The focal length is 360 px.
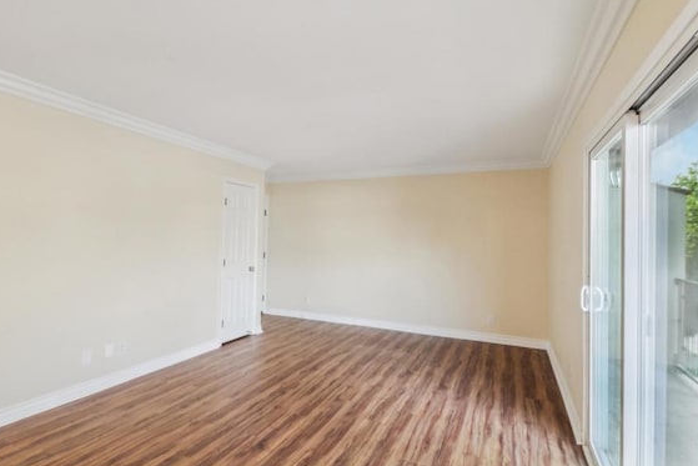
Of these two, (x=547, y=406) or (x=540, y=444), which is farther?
(x=547, y=406)

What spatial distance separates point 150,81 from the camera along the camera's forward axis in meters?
2.53

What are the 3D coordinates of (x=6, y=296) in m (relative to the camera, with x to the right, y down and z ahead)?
(-2.48, 0.46, 2.43)

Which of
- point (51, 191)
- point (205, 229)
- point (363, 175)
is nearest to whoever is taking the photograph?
point (51, 191)

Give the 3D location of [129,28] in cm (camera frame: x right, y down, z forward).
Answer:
(-119, -110, 190)

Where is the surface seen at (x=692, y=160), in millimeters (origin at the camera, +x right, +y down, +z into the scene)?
(1168, -245, 1288)

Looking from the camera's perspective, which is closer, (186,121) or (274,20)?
(274,20)

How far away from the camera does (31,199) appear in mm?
2583

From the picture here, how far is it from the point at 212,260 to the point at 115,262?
4.00 feet

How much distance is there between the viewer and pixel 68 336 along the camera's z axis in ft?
9.20

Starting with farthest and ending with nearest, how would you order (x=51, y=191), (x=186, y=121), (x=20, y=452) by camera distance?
(x=186, y=121)
(x=51, y=191)
(x=20, y=452)

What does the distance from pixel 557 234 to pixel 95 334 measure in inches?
179

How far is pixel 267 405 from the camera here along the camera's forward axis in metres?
2.88

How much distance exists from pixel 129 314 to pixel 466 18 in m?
3.58

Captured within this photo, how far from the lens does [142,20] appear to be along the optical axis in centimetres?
184

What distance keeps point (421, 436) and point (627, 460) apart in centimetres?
122

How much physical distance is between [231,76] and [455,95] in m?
1.65

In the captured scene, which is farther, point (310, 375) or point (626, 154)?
point (310, 375)

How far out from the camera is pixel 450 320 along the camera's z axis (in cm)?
516

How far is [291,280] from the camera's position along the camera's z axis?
6.25 m

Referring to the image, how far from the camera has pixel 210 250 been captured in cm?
426

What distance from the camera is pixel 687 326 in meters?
1.31

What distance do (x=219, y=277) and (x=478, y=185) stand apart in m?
3.73
